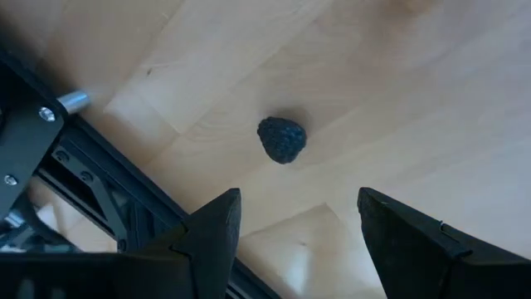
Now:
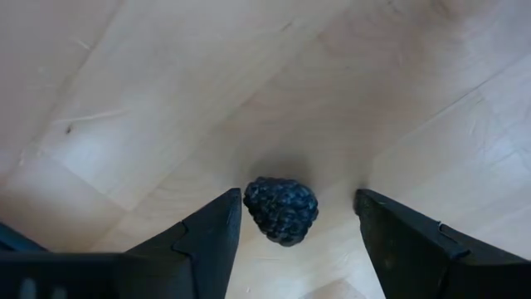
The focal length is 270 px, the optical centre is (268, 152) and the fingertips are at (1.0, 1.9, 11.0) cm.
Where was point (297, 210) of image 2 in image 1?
[290, 138]
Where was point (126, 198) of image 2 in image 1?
[180, 125]
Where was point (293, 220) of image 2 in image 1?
[286, 144]
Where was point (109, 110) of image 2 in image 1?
[176, 61]
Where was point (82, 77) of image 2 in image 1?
[161, 37]
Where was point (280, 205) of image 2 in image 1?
[279, 134]
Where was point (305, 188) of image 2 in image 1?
[298, 126]
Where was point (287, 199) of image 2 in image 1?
[285, 131]
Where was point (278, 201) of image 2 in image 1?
[278, 131]
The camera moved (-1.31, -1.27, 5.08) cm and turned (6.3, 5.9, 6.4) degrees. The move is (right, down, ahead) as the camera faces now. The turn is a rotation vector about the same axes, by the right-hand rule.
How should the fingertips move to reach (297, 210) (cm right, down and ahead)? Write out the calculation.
Match in image 1: (290, 138)
Lens distortion: small
With the camera's turn undone = (290, 138) rotated by (-6.3, -5.9, -6.4) degrees = (262, 167)
Parallax in y = 167 - 210 = -43 px
Pixels from centre = 167 - 152 = 15 px
Depth = (focal length * move down - pixels from centre * move ahead) / parallax = (270 * (-1.27) - 15 * 5.08) / (-43) = (-342.9 - 76.2) / (-43) = -419.1 / (-43) = 9.7 cm
Right of the camera = (x - centre x) * depth / focal length = (297 - 268) * 9.7 / 270 = 1.0 cm
Down from the camera = (y - centre y) * depth / focal length = (210 - 152) * 9.7 / 270 = 2.1 cm
From the fingertips = (right, down, depth) - fingertips = (1.0, 2.1, 9.7) - (1.0, 1.9, 11.0) = (0.0, 0.2, -1.3) cm
Between the fingers? yes
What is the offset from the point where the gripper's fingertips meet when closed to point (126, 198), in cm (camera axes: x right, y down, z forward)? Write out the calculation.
Match in image 1: (180, 125)
Lens distortion: small
With the camera's turn undone = (180, 125) rotated by (-6.3, -5.9, -6.4) degrees = (147, 166)
Parallax in y = 166 - 198 = -32 px
Pixels from centre = 166 - 152 = 14 px
Depth = (focal length * move down - pixels from centre * move ahead) / parallax = (270 * (-1.27) - 14 * 5.08) / (-32) = (-342.9 - 71.12) / (-32) = -414.02 / (-32) = 12.9 cm
Right of the camera = (x - centre x) * depth / focal length = (126 - 268) * 12.9 / 270 = -6.8 cm
Down from the camera = (y - centre y) * depth / focal length = (198 - 152) * 12.9 / 270 = 2.2 cm
From the fingertips = (right, down, depth) - fingertips = (-6.8, 2.2, 12.9) - (1.0, 1.9, 11.0) = (-7.8, 0.3, 1.9) cm
Between the fingers? no
